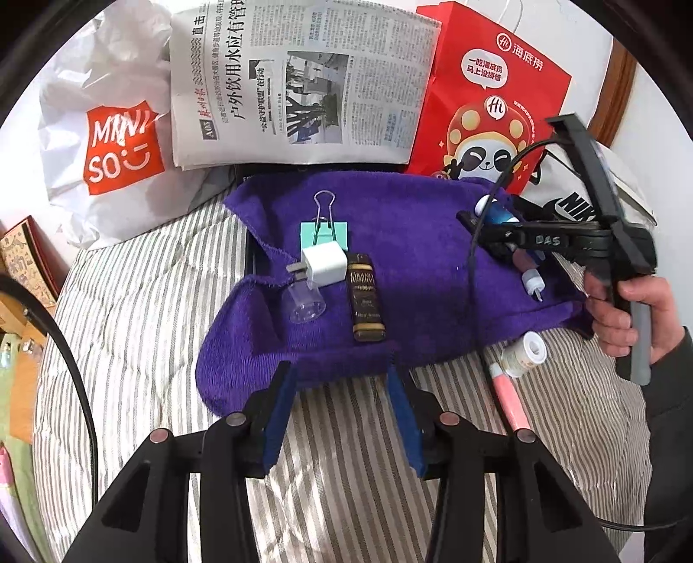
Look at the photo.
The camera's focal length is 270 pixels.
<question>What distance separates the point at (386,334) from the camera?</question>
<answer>19.2 cm</answer>
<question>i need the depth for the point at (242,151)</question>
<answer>17.6 cm</answer>
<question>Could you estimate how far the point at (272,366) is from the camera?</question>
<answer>13.4 cm</answer>
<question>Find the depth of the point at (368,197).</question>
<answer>28.1 cm</answer>
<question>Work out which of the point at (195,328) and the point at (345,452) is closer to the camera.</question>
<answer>The point at (345,452)</answer>
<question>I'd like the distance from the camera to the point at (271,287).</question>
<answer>17.9 cm</answer>
